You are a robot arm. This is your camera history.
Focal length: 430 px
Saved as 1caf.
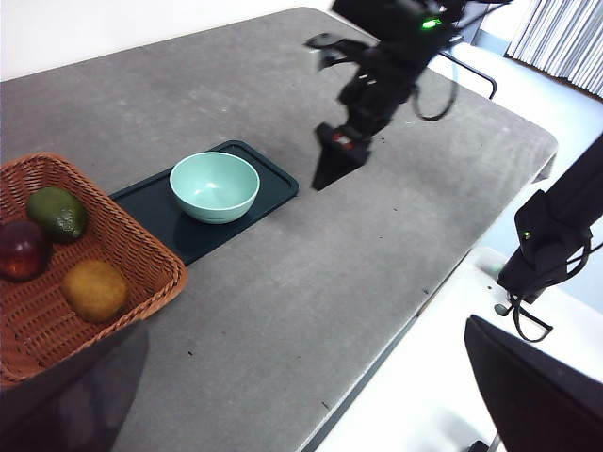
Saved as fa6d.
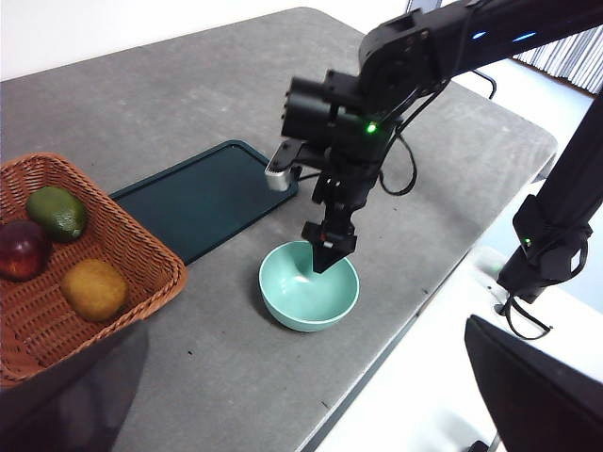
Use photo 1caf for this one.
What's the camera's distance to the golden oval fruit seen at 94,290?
Around 45.0cm
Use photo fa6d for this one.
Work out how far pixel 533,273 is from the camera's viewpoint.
Around 57.2cm
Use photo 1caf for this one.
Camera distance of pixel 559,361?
Around 9.3cm
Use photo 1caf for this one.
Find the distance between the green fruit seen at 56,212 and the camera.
Around 50.2cm
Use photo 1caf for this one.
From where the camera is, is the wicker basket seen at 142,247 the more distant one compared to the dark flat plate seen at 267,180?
No
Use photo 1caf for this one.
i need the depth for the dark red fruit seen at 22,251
Around 46.0cm
